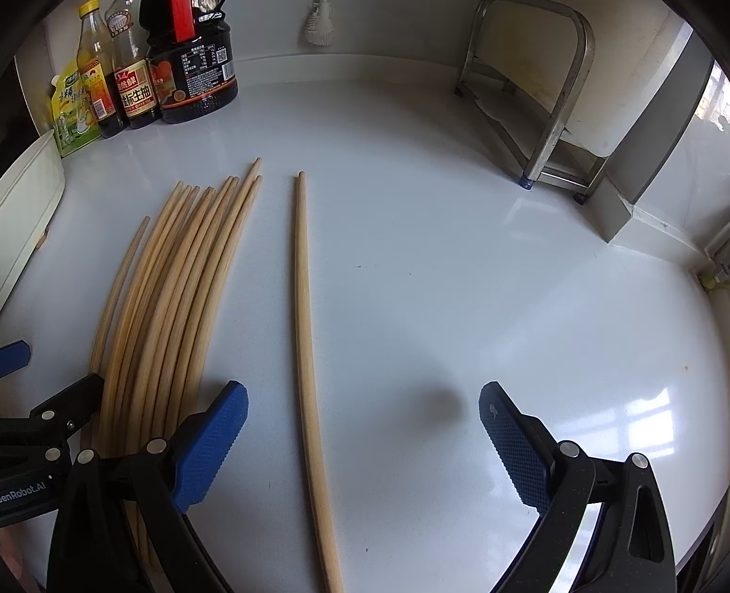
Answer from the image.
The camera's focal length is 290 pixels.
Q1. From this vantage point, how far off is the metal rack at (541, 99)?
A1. 16.3 centimeters

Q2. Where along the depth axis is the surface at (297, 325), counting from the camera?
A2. 12.8 centimeters

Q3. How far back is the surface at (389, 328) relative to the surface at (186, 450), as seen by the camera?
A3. 7.2 centimeters

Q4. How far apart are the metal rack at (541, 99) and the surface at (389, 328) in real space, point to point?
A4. 22.4 centimeters

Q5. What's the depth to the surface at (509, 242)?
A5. 16.9 centimeters

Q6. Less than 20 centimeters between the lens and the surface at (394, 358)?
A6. yes

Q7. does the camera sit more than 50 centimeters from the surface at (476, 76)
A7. no

